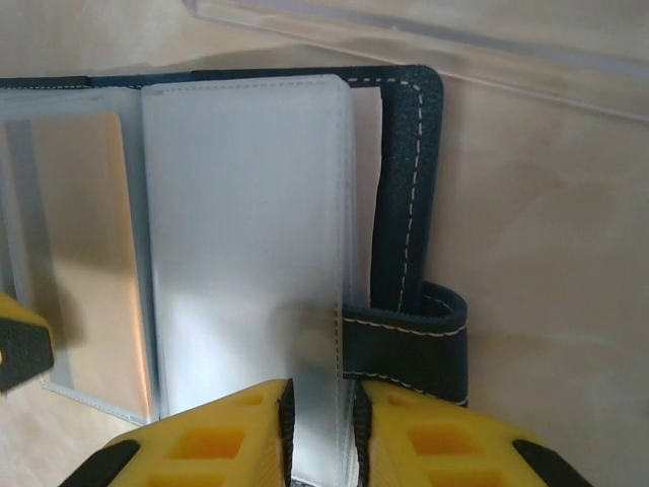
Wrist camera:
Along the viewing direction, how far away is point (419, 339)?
About 76 mm.
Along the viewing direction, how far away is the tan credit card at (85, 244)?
About 112 mm.
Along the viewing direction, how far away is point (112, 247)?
About 107 mm.
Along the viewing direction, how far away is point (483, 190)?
About 76 mm.
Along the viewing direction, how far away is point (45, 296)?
About 126 mm.
